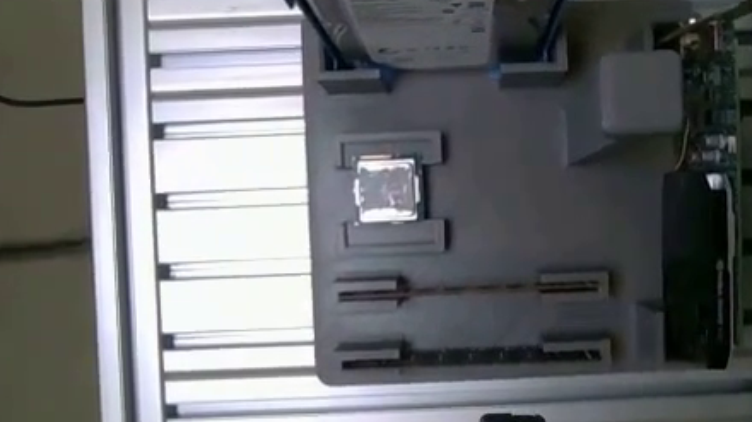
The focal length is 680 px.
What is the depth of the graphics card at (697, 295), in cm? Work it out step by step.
True size ≈ 9.1 cm
Endpoints: (697, 169), (697, 364)
Size in pixels = 364 - 169 = 195 px
Distance from the camera = focal length × true size / size in pixels = 680 × 9.1 / 195 = 31.7 cm
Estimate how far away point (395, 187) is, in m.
0.359
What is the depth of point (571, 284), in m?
0.360
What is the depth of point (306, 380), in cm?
38.0
